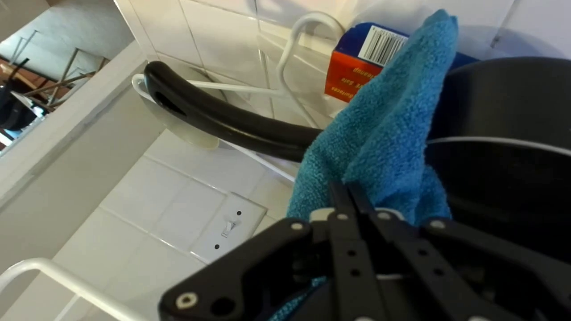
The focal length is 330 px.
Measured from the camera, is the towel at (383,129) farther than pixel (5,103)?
No.

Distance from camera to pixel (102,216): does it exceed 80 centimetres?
No.

